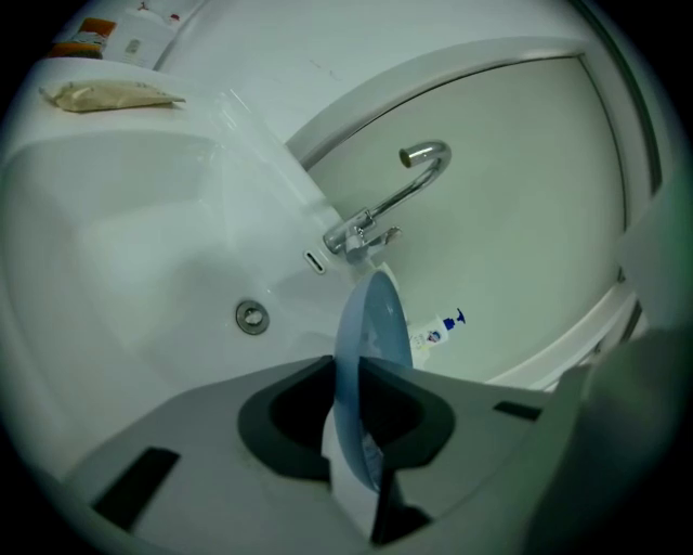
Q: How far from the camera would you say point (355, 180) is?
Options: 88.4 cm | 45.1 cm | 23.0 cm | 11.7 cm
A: 45.1 cm
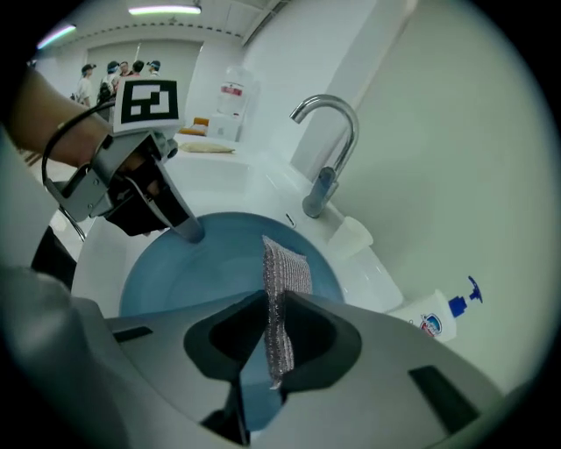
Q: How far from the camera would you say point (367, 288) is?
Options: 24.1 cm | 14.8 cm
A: 24.1 cm
